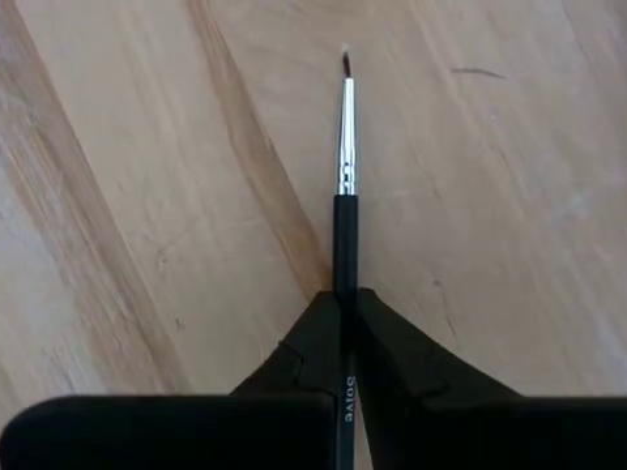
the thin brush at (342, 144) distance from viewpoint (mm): 64
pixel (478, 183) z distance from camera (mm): 66
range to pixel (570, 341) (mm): 71
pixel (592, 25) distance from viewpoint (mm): 64
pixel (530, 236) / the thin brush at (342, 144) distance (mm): 33
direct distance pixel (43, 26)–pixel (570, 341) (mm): 95
